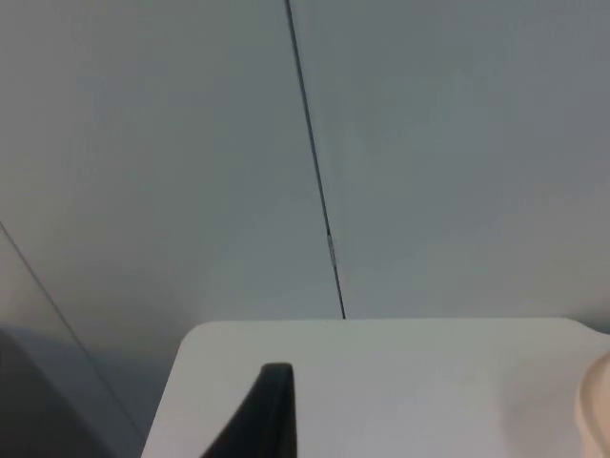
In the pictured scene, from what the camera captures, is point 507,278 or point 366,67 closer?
point 366,67

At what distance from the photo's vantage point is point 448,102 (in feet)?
1.71

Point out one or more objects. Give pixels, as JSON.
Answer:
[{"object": "box", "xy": [599, 411]}]

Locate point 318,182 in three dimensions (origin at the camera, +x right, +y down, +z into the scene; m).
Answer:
(0.010, -0.058, 0.601)

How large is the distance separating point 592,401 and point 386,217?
0.26 m

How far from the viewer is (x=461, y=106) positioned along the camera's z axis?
0.52 metres

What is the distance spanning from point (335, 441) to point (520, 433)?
0.19 metres

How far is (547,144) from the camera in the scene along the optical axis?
1.776 feet

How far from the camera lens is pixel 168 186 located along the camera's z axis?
2.054 ft

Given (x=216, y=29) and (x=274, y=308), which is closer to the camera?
(x=216, y=29)

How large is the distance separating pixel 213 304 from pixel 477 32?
18.04 inches

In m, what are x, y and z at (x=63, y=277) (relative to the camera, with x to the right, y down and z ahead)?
(-0.313, 0.048, 0.751)

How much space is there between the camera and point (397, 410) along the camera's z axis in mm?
641

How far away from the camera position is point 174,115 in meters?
0.56

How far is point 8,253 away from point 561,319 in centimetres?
68.0

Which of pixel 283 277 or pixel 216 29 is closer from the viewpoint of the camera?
pixel 216 29

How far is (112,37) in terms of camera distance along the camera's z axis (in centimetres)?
51.5

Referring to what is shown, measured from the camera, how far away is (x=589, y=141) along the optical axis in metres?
0.54
